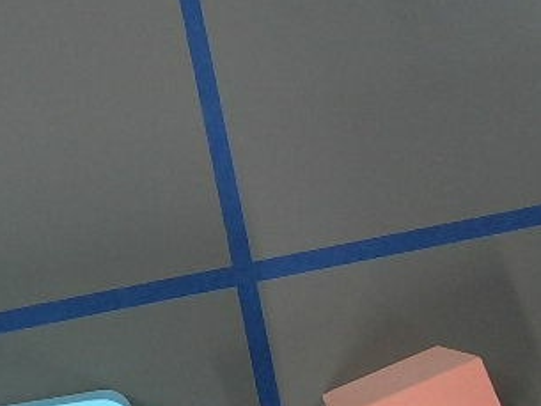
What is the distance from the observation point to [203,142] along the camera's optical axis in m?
0.406

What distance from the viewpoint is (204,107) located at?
1.336ft

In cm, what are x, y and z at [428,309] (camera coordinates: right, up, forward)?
(7.8, -5.3, 41.2)

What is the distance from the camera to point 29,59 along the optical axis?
0.398 m

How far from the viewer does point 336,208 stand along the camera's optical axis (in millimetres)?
411

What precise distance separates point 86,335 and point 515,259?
0.706 ft

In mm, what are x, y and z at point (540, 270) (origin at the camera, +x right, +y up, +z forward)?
(134, -34, 421)

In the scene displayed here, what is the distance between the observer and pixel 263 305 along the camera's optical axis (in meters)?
0.403

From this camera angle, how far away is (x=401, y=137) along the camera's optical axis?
418 mm

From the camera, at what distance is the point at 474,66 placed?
425mm

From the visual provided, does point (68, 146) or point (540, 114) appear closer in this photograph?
point (68, 146)

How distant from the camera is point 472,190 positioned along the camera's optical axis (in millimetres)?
420

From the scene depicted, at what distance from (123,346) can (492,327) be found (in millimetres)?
182

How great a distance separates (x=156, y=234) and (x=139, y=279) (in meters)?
0.023

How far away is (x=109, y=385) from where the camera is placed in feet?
1.282

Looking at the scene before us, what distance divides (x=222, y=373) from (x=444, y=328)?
111 millimetres

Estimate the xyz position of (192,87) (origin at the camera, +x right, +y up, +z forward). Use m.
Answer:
(-0.039, 0.057, 0.407)

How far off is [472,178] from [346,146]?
0.215 feet

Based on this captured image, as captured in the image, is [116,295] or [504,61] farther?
[504,61]

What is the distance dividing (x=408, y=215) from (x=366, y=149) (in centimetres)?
3.9

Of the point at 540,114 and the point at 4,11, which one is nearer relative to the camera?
the point at 4,11
